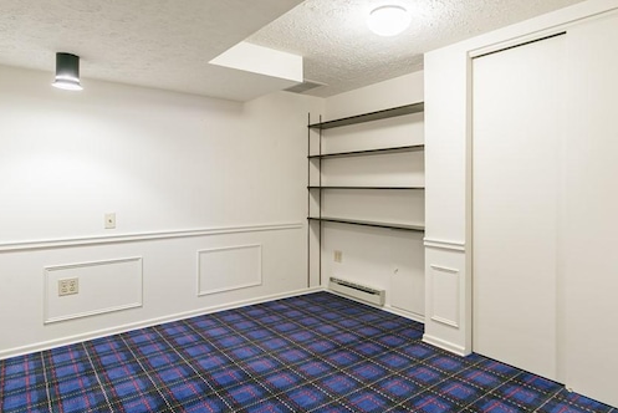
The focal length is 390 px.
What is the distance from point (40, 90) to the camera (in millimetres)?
3075

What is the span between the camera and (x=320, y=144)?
4.76 metres

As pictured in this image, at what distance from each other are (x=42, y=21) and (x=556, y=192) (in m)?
3.11

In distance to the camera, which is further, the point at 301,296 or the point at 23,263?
the point at 301,296

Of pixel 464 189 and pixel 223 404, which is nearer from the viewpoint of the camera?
pixel 223 404

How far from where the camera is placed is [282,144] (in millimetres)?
4440

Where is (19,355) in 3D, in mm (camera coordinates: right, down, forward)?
(-2132, 1089, 3077)

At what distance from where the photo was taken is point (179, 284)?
3.83m

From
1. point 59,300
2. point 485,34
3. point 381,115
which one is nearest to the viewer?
point 485,34

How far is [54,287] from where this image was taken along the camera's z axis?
322cm

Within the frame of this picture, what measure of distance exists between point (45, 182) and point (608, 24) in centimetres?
398

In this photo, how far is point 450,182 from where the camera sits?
2.94 m

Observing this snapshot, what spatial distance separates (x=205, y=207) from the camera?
3943 mm

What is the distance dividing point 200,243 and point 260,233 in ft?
2.17

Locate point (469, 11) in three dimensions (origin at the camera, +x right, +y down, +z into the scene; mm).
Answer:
(997, -1209, 2319)

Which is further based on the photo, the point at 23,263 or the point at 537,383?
the point at 23,263

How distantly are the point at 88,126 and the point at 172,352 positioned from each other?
1.94m

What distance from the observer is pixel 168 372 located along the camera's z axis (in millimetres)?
2784

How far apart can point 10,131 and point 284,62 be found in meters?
2.09

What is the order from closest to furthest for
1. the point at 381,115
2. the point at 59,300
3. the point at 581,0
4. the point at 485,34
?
1. the point at 581,0
2. the point at 485,34
3. the point at 59,300
4. the point at 381,115

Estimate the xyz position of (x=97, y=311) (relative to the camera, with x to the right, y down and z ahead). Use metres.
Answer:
(-1.75, 0.87, 3.42)

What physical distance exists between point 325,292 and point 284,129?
197 cm

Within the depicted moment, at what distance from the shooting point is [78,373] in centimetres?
278
